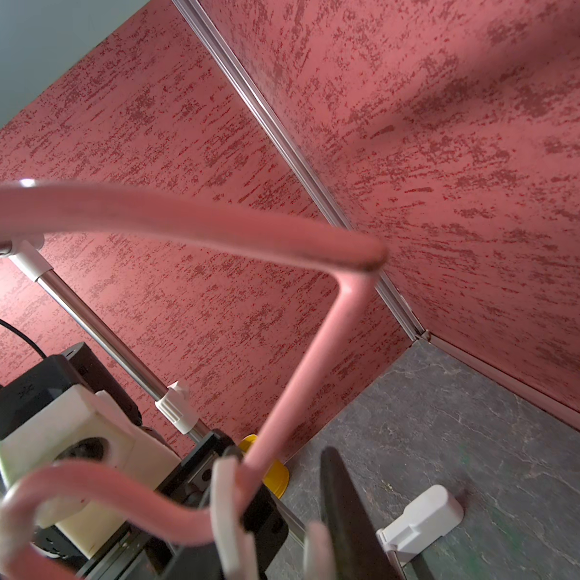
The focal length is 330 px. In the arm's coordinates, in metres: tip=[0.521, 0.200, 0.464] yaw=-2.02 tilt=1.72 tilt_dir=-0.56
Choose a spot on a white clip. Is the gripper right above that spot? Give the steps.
White clip: at (232, 540)
Going straight down, the gripper lands at: (285, 469)
Gap right in the picture ≈ -0.004 m
Gap up in the picture ≈ -0.026 m
Picture right, in the arm's axes = (cos(yaw), sin(yaw)) = (cos(-2.02), sin(-2.02)) = (-0.434, -0.901)
Picture up, in the arm's axes = (-sin(yaw), cos(yaw)) = (0.901, -0.434)
Move = gap right × picture right + gap up × picture up = -0.004 × (-0.434, -0.901) + (-0.026) × (0.901, -0.434) = (-0.022, 0.015) m
Target = tip + move = (0.521, 0.200) + (-0.022, 0.015) = (0.499, 0.215) m
Distance to move = √((-0.022)² + 0.015²) = 0.027 m
Lined up (within 0.02 m)? 0.027 ≥ 0.02, so no
